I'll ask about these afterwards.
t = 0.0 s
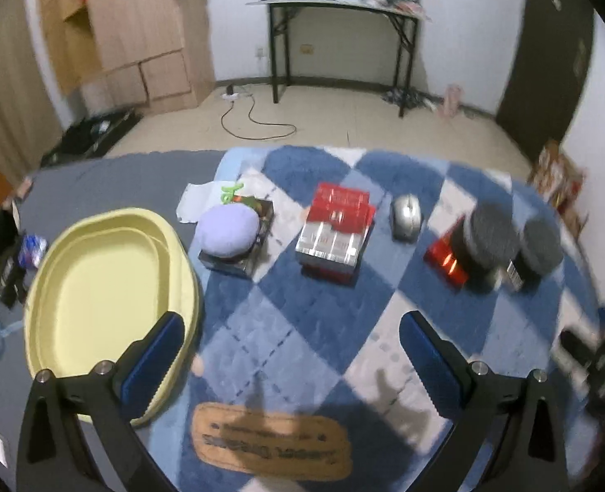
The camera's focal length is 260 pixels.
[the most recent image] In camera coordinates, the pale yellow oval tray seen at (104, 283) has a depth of 24.0 centimeters.
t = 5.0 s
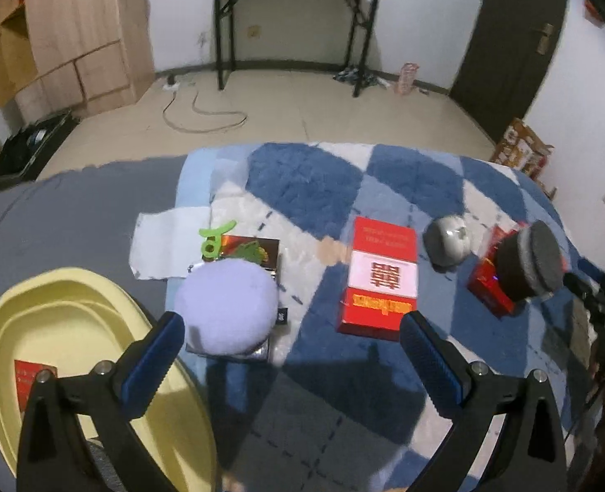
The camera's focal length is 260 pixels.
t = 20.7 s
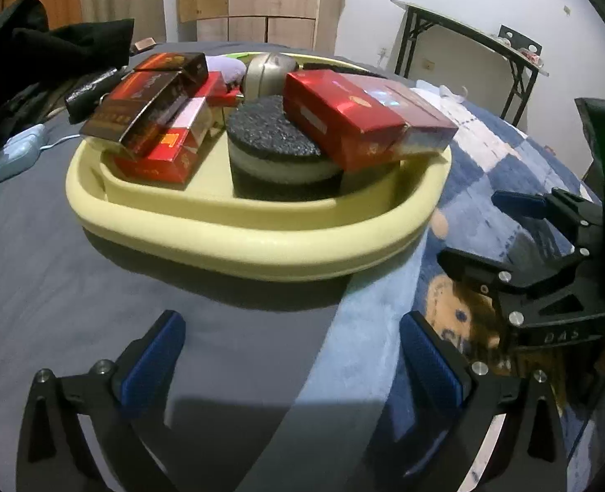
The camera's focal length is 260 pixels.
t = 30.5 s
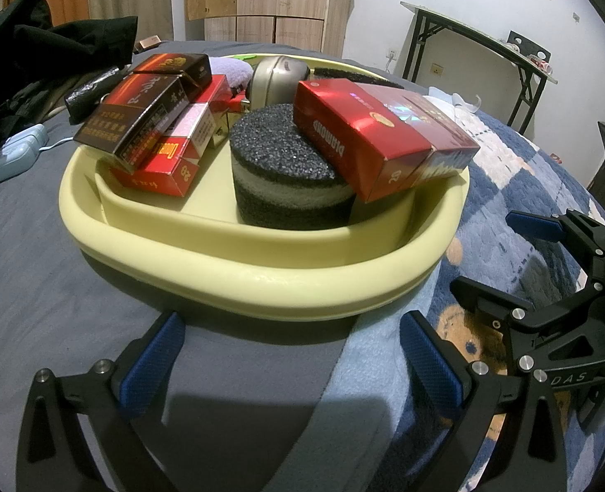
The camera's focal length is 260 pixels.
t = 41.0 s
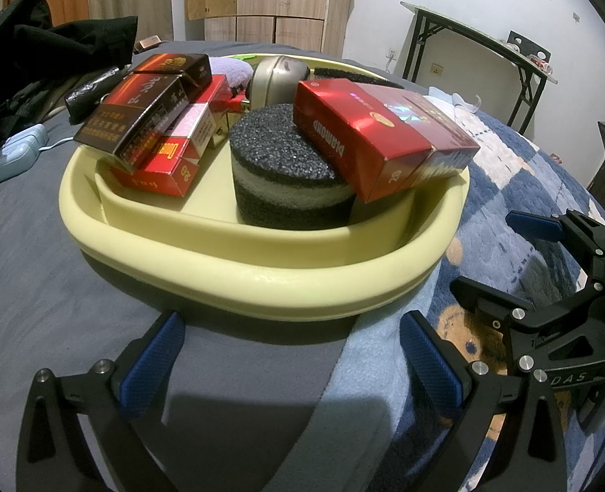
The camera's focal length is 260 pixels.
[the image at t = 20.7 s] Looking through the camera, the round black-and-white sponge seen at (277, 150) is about 10.3 centimeters away.
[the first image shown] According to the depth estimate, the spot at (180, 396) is 18.5 centimeters from the camera.
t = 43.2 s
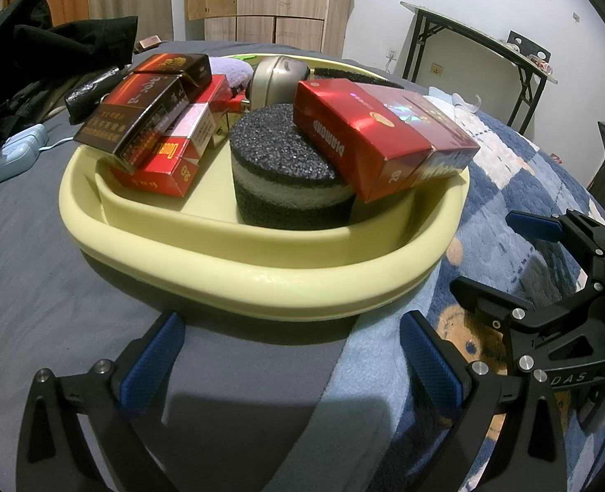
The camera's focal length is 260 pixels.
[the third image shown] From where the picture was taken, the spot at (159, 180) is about 14.5 centimeters away.
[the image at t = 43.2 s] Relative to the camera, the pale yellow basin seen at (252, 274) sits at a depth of 8.2 centimeters.
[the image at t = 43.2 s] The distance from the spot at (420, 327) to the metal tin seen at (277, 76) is 14.4 centimeters.
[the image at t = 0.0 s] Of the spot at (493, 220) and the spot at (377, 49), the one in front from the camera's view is the spot at (493, 220).
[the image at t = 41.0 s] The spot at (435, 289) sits 12.3 centimeters from the camera.
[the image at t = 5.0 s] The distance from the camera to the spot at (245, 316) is 12.5 centimeters.
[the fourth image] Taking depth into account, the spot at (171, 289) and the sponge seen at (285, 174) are 6.1 centimeters apart.
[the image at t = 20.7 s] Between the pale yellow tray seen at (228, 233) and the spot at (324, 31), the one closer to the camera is the pale yellow tray seen at (228, 233).
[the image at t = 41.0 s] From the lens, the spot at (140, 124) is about 10.5 centimeters away.
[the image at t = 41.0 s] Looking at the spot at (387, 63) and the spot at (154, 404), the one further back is the spot at (387, 63).
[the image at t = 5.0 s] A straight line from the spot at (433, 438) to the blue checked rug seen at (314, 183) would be 24.6 centimeters long.
